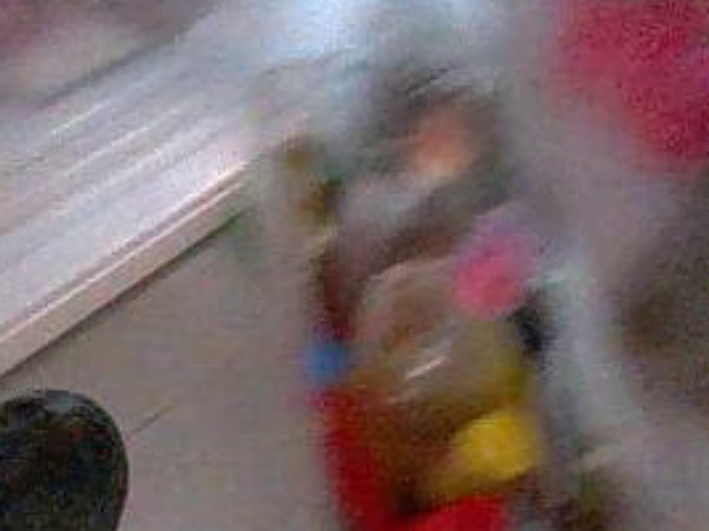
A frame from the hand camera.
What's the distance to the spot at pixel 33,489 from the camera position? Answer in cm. 8.2 cm
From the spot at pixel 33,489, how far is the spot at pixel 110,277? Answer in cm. 74.4 cm
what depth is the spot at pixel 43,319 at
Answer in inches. 30.4 in
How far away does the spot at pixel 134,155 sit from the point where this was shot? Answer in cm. 82.6 cm
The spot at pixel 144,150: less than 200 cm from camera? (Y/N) Y
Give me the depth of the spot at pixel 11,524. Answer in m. 0.076 m
